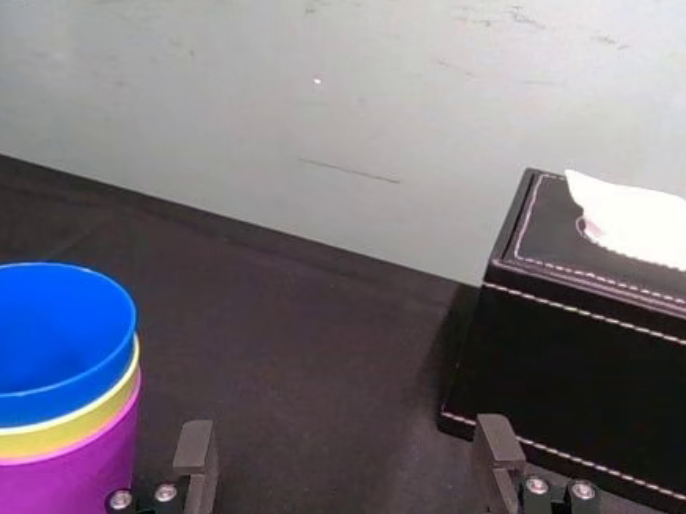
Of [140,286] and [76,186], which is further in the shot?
[76,186]

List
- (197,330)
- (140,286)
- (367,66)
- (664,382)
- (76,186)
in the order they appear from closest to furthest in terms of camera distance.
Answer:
(664,382) → (197,330) → (140,286) → (76,186) → (367,66)

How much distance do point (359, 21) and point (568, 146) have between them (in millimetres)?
237

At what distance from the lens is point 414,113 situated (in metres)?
0.650

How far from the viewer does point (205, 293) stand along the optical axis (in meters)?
0.372

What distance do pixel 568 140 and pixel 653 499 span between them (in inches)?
16.10

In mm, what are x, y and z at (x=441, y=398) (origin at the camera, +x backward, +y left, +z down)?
(-318, -50, 73)

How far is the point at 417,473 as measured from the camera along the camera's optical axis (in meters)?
0.271

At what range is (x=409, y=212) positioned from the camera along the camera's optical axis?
69.6cm

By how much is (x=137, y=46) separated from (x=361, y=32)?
0.276m

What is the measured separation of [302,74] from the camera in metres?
0.674

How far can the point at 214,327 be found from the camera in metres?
0.343

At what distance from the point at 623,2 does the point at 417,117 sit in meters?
0.201

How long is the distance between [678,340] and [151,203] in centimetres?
35.9

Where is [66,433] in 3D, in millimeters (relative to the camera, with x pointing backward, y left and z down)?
(-152, 71, 45)

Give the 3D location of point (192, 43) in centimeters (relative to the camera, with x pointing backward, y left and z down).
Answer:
(-70.5, 16.9, -23.9)

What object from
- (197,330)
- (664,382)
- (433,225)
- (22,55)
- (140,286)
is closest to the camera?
(664,382)

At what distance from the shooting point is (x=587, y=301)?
0.242 m

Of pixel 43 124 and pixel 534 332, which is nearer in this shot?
pixel 534 332

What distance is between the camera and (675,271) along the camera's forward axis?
0.265 meters

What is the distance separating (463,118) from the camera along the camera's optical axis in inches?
24.97

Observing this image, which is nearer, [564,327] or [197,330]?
[564,327]

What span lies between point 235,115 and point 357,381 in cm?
48.2
